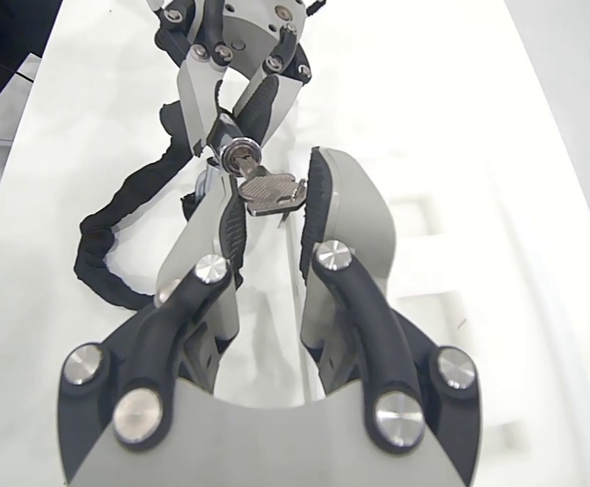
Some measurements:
More than 0.5 meters between the camera and the spot at pixel 59,110? Answer: no
Checking: how far is the spot at pixel 74,72 from the spot at pixel 216,42? Answer: Around 0.312 meters, point to point.
What distance is there between the spot at pixel 511,387 and the spot at pixel 345,72? Answer: 0.338 meters
